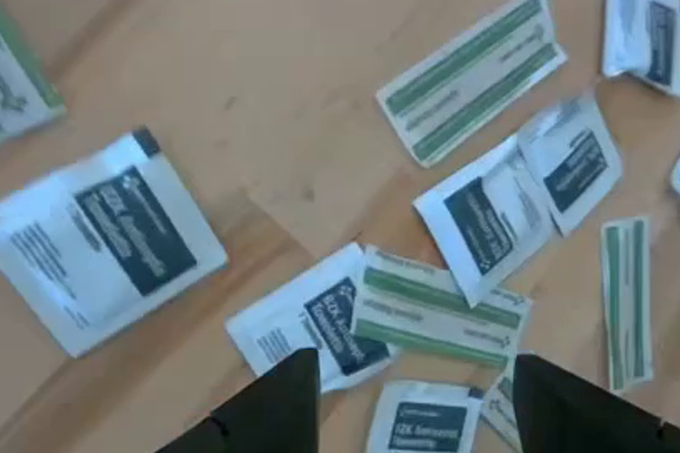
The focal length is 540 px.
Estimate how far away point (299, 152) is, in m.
0.187
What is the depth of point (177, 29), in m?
0.164
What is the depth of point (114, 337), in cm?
17.0
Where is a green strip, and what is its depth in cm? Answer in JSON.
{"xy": [497, 94], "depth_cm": 22.0}
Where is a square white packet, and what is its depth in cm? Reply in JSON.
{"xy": [297, 318], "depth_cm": 19.5}
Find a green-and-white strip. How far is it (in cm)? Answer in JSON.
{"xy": [415, 315], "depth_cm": 21.7}
